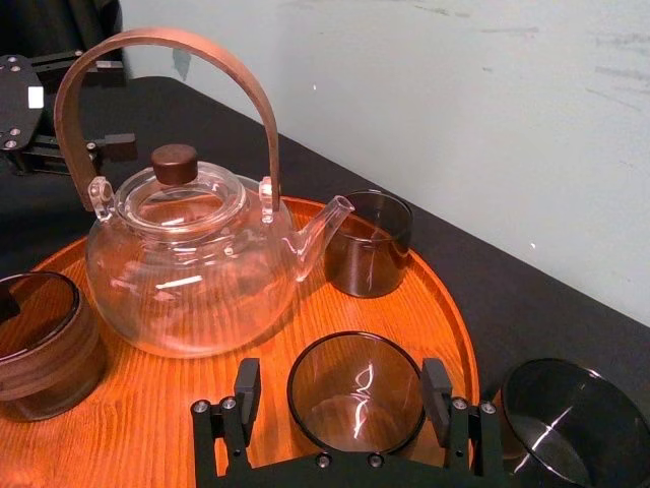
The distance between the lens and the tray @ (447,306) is 29 cm.
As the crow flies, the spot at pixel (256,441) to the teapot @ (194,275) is 10 cm.
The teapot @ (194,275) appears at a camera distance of 23 cm.
